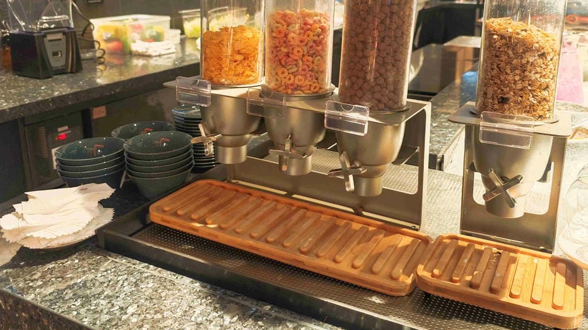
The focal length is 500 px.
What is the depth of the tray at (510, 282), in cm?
79.0
